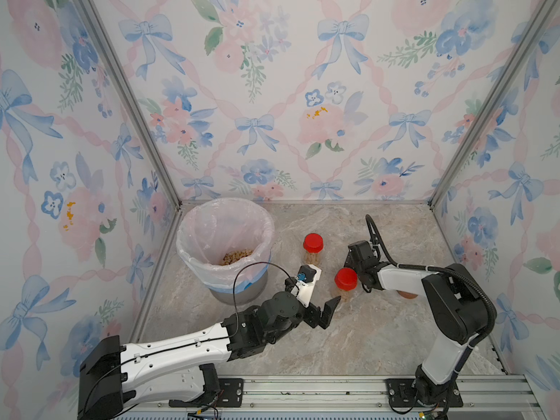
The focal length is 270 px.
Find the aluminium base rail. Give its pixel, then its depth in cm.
(278, 394), 77.0 cm
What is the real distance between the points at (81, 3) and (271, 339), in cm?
95.3
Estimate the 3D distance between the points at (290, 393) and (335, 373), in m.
0.142
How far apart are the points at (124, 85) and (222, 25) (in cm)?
36.1
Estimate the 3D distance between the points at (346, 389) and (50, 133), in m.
0.989
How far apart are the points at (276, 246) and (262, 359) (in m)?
0.424
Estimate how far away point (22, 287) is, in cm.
53.6
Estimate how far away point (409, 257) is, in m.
1.049
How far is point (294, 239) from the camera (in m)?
1.109
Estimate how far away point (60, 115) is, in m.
0.623
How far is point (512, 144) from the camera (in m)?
0.836
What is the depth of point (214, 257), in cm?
94.4
